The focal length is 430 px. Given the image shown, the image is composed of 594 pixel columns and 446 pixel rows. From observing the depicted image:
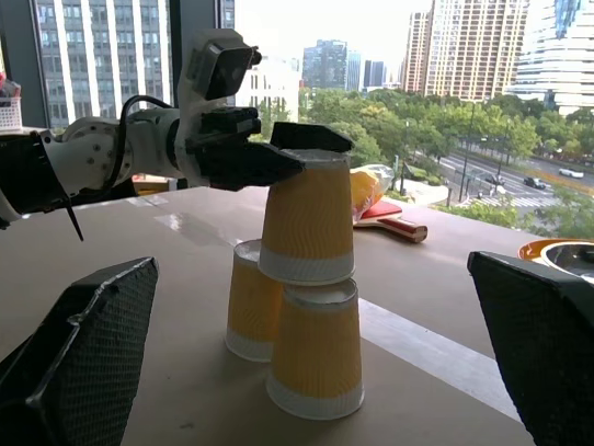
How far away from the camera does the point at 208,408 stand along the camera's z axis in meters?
0.296

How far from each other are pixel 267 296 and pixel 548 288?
0.276m

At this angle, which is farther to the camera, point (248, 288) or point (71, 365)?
point (248, 288)

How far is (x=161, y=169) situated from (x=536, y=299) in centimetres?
32.7

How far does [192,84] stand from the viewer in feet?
1.018

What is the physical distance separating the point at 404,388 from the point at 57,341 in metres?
0.298

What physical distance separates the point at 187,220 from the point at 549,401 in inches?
25.69

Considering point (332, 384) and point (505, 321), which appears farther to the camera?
point (332, 384)

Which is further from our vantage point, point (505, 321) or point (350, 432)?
point (350, 432)

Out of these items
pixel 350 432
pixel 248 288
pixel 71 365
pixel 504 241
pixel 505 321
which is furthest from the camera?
pixel 504 241

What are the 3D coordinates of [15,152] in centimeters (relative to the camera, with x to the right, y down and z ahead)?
(-21.8, -5.4, 32.6)

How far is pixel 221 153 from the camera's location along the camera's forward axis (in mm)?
293

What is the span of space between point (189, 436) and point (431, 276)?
1.091 ft

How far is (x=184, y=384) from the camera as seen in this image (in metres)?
0.318

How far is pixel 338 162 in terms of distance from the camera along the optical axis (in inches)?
11.29

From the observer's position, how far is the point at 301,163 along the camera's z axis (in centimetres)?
28.1

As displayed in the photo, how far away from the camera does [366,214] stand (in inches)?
27.72

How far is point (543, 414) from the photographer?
0.076 m

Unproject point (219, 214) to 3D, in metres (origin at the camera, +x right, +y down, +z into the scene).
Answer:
(-0.130, -0.014, 0.726)

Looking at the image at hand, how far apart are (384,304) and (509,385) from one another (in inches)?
14.24

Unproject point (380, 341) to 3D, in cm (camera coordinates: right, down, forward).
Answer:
(7.1, 10.1, 37.7)

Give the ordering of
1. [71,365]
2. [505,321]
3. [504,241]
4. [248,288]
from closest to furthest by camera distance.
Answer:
1. [71,365]
2. [505,321]
3. [248,288]
4. [504,241]

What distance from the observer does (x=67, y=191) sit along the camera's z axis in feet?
1.137
